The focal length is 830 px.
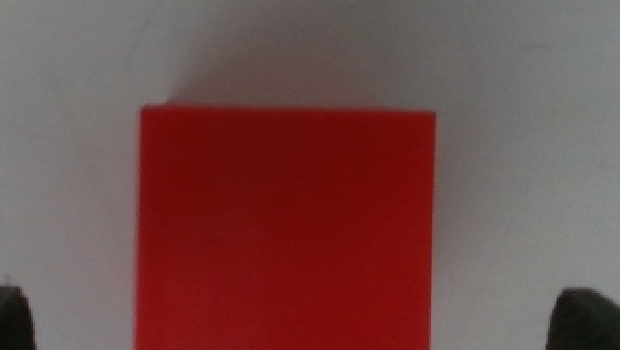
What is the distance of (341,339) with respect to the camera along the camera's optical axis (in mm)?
149

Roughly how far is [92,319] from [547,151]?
0.107 m

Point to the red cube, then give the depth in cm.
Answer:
(286, 260), 14.6 cm

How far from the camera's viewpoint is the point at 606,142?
189mm

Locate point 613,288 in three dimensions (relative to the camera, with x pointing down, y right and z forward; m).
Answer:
(0.025, 0.067, 0.193)

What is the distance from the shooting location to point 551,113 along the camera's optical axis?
187mm

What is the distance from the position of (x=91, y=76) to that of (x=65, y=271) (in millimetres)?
43

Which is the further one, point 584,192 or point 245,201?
point 584,192

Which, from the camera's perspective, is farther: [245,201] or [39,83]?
[39,83]

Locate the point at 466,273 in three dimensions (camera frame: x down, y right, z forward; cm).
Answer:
(2.2, 3.4, 19.0)

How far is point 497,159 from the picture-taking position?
18.7 cm

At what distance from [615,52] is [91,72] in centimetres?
11.4

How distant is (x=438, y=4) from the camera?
18.2 cm

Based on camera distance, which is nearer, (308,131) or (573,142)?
(308,131)

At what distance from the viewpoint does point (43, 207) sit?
0.585ft

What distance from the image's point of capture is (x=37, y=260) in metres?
0.180

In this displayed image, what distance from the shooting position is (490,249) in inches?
7.46

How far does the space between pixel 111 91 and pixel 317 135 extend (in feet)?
0.182
